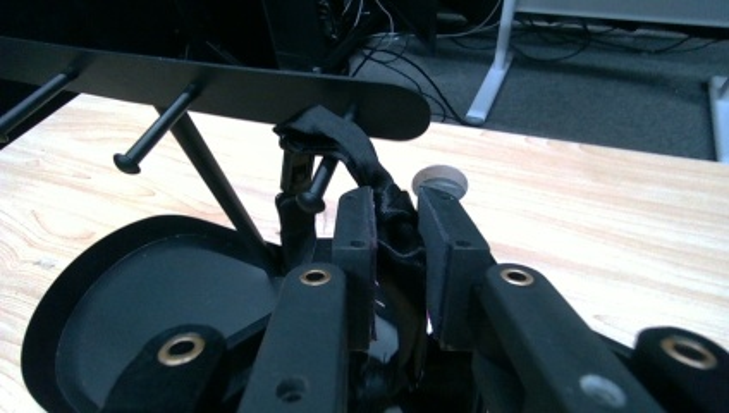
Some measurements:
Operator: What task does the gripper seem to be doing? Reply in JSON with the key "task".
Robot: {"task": "hanging a strapped item on a rack peg or taking it off"}
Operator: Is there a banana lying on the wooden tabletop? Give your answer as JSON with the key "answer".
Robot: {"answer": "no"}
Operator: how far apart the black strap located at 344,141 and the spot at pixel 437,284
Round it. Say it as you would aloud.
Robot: Five centimetres
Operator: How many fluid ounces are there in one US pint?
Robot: One US pint holds 16 US fluid ounces.
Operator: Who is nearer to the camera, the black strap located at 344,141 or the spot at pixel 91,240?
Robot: The black strap located at 344,141
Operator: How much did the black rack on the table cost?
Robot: The photo can't show what the rack cost.
